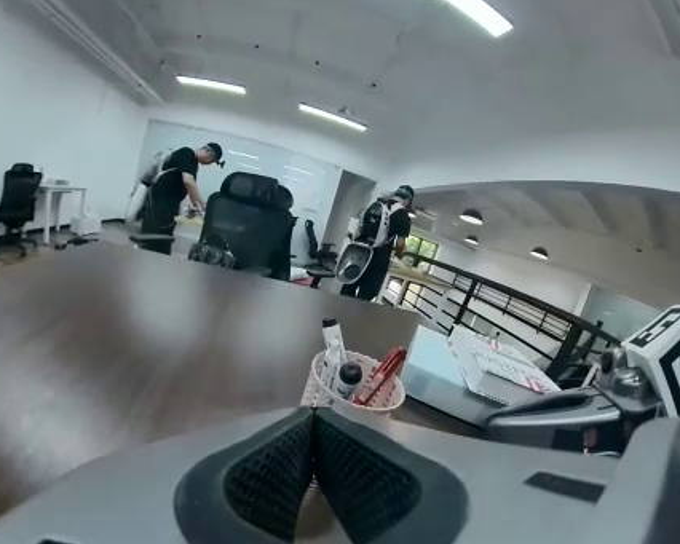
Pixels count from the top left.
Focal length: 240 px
Operator: How far does the point at <462, 311> lie from the point of view of this shot?
a: 2.87 metres
b: 0.66 metres
c: 5.96 metres
d: 1.38 metres
Robot: a
Operator: How far is the point at <347, 310> from me, looking through this camera?
a: 0.44 metres
b: 0.70 metres
Robot: b
Operator: Pick the nearer of the point at <380, 134> and the point at <283, 94>.
a: the point at <283, 94>
b: the point at <380, 134>
Robot: a
Operator: Which is nearest the camera out of the point at <171, 398> and the point at <142, 101>?
a: the point at <142, 101>
b: the point at <171, 398>
Robot: b
Operator: distance the point at <142, 101> and the point at <171, 398>
a: 31.54 metres
b: 6.08 metres
c: 10.53 metres
d: 18.22 metres
Robot: b
Operator: How far is the point at <462, 311> located from the point at <313, 193>?
a: 1.57 metres
b: 2.41 metres
c: 3.70 metres
Robot: c
Operator: If I'm looking through this camera, how far away is the point at <313, 193>?
a: 5.03 metres
b: 8.39 metres
c: 23.36 metres
d: 14.00 metres
Robot: a
